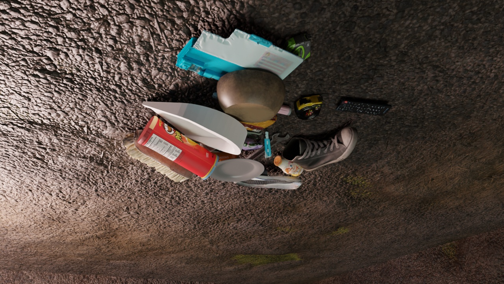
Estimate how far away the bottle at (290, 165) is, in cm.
122.6
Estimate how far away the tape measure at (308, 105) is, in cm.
97.9
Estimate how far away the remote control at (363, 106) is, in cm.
101.0
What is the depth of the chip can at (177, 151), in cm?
100.9
